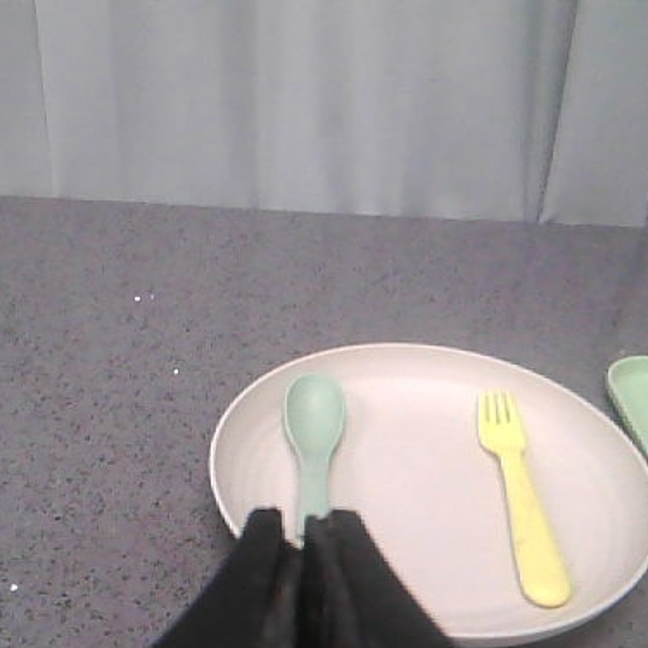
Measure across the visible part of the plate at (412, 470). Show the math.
Actual size ~ 22.3 cm
Edge pixels: (250, 386), (637, 578)
Size in the image = sqrt((637 - 250)**2 + (578 - 386)**2) = 432 px
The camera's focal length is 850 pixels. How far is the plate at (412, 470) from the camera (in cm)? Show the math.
Depth = focal length * actual size / size in the image = 850 * 22.3 / 432 = 43.9 cm
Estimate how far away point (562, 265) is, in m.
0.711
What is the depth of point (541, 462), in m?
0.473
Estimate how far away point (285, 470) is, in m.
0.460
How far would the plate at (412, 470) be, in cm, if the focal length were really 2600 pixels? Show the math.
Depth = focal length * actual size / size in the image = 2600 * 22.3 / 432 = 134.2 cm
